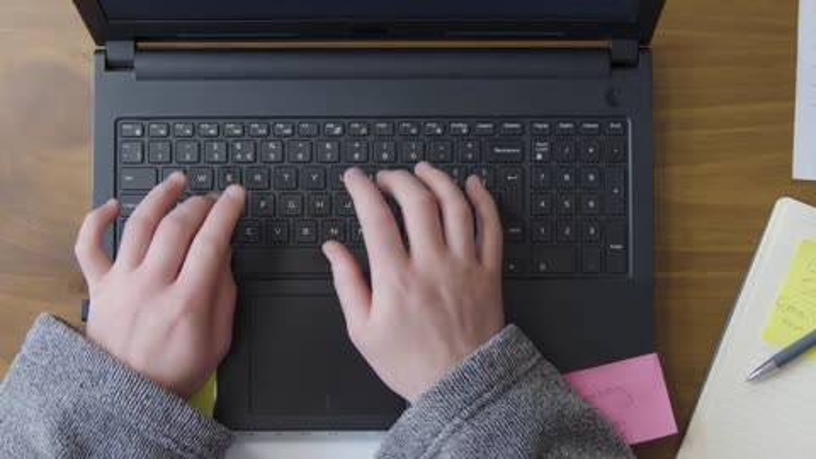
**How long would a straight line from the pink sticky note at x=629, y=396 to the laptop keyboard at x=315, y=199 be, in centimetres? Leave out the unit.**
26

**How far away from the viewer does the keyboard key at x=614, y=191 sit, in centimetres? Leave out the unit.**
98

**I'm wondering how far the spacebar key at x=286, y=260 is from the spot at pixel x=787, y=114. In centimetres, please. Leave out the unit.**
37

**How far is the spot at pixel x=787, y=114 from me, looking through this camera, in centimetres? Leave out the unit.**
101

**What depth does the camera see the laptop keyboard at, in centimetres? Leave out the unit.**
97

